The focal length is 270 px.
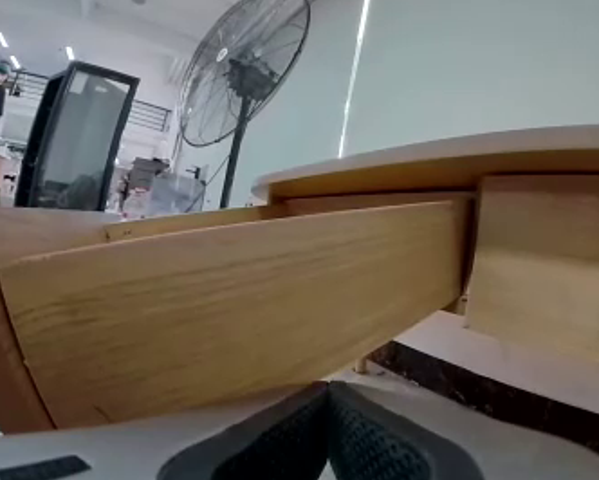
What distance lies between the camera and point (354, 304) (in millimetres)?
136

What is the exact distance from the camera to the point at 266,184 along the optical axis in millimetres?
423

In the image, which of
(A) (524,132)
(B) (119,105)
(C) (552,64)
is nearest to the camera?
(A) (524,132)

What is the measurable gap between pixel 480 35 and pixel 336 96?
0.875 meters

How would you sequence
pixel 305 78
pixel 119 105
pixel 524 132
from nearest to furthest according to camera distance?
pixel 524 132, pixel 119 105, pixel 305 78

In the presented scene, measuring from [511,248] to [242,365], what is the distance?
0.185 meters

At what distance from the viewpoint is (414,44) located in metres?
1.096

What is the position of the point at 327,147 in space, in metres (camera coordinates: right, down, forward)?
(0.155, -0.537, 1.523)

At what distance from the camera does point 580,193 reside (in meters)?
0.121

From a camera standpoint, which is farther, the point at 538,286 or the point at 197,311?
the point at 538,286

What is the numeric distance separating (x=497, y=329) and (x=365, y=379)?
2.141ft

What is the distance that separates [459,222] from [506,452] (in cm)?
57.1

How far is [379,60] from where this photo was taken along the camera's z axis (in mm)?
1273

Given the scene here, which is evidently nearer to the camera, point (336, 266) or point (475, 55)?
point (336, 266)

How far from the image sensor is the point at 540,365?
1.467ft

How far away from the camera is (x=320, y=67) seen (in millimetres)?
1736

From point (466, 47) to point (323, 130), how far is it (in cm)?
89.9

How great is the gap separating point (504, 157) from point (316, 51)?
7.087ft

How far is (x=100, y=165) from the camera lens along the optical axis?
121.7 cm

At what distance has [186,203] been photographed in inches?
106.54

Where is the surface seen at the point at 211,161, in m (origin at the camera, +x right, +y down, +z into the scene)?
(-0.983, -0.874, 2.961)

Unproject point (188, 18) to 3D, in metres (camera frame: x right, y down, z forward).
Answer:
(-1.504, -2.872, 2.931)

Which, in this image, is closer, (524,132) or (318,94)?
(524,132)
